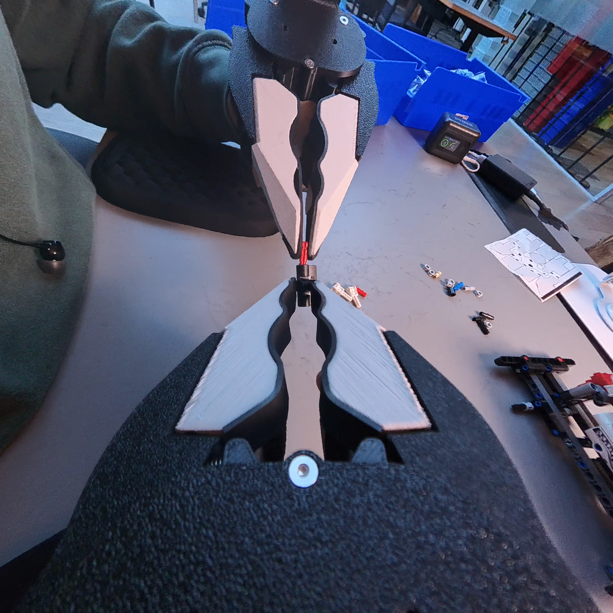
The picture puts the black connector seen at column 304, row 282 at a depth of 14.2 centimeters.
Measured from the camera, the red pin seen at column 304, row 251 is 14.6 centimeters away.
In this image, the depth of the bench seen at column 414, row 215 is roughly 37.1 centimeters.
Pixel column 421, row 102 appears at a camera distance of 50.9 centimeters.
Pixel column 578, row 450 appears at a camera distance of 21.3 centimeters.
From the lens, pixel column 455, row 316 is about 28.4 centimeters away.
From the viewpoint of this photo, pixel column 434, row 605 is 3.7 centimeters away.
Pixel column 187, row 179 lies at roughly 25.1 centimeters from the camera.
